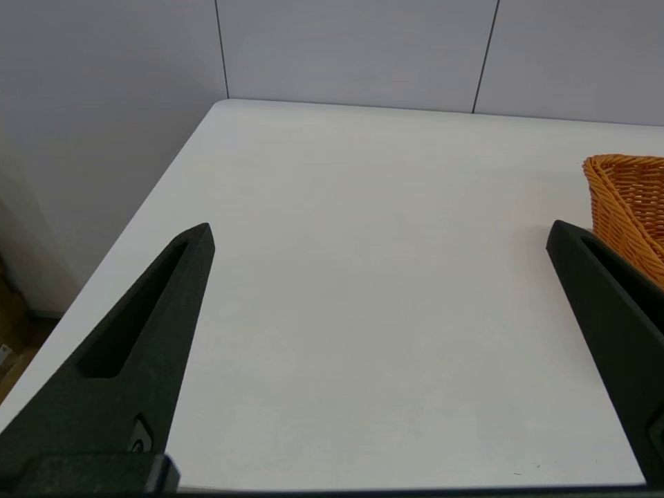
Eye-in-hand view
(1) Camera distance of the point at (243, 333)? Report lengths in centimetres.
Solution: 36.5 cm
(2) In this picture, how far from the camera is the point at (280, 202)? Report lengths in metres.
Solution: 0.505 m
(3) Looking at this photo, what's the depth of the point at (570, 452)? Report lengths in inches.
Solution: 11.6 in
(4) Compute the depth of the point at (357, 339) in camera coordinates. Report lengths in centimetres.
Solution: 36.4 cm
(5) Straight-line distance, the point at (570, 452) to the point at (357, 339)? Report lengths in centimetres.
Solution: 17.2 cm
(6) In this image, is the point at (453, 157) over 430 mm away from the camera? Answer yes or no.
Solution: yes
